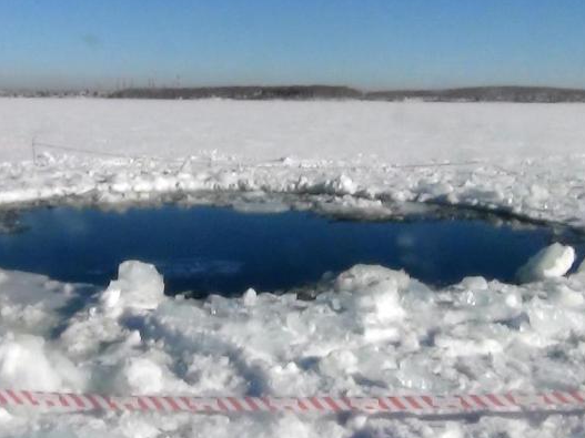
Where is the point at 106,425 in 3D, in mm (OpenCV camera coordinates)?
(-806, 893, 3213)

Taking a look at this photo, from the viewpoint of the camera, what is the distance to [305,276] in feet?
21.1

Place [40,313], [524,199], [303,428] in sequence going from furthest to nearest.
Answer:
1. [524,199]
2. [40,313]
3. [303,428]

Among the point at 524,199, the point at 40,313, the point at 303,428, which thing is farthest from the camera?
the point at 524,199

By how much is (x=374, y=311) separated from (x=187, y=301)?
134 centimetres

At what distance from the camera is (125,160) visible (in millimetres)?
15031

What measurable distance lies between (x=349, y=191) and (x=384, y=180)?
1.29m

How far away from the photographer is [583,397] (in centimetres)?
350

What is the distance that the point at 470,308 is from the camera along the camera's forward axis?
4959 mm

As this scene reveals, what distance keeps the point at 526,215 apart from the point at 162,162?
779cm

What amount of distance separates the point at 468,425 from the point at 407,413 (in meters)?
0.27

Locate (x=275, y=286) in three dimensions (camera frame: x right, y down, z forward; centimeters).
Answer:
(-14, 55, 611)

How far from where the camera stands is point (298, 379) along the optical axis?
3.76m

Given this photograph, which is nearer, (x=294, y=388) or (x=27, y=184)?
(x=294, y=388)

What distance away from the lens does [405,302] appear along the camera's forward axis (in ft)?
16.3

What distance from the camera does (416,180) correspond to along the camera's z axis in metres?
11.9

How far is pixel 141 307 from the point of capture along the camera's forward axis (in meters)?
4.87

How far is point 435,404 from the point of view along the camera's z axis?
3433 millimetres

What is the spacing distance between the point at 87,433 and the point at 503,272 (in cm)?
468

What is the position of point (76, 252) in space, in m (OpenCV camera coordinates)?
(-2.07, 0.32, 7.11)

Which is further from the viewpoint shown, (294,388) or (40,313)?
(40,313)

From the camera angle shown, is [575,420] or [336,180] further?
[336,180]

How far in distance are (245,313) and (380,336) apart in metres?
0.87
